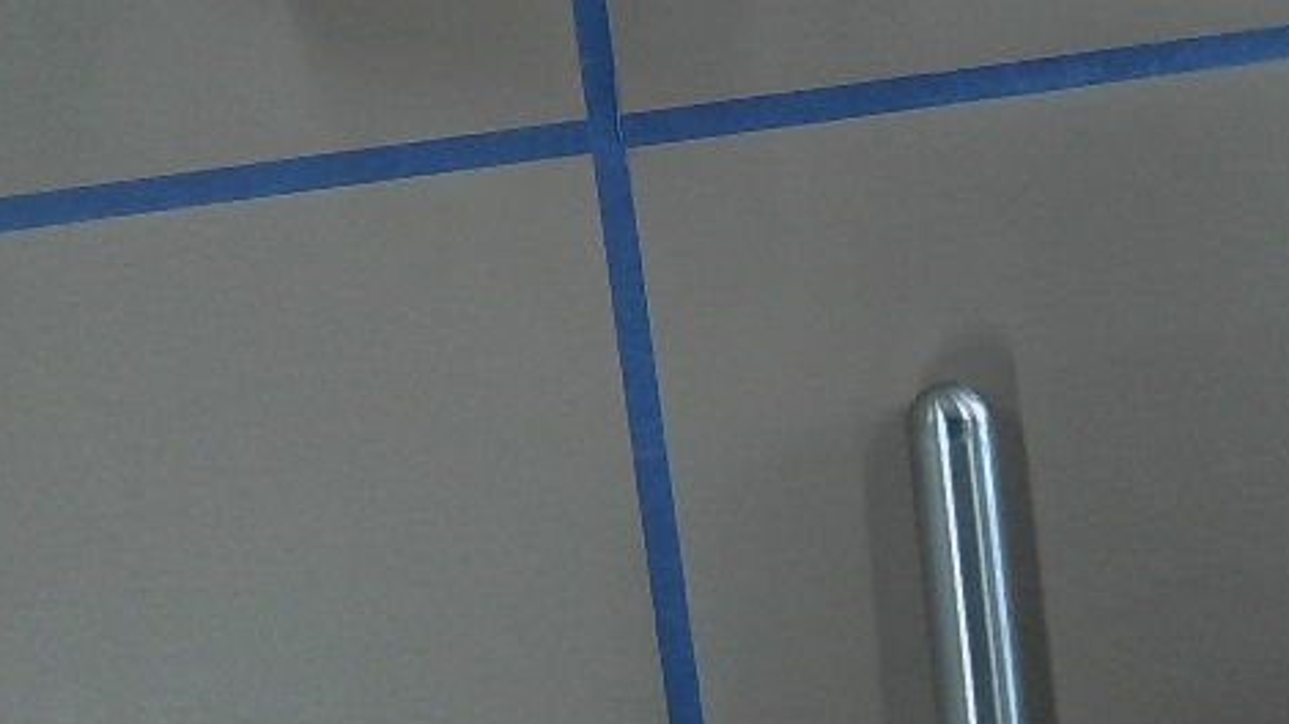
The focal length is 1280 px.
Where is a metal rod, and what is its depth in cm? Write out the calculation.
Position in the image: (953, 429)
Edges: (931, 614), (1013, 606)
Size in pixels = √((1013 - 931)² + (614 - 606)²) = 82 px
Physical size ≈ 2.3 cm
Depth = focal length × physical size / size in pixels = 1280 × 2.3 / 82 = 35.9 cm
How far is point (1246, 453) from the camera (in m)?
0.37
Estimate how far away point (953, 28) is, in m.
0.37
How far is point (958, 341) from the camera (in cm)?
36.9
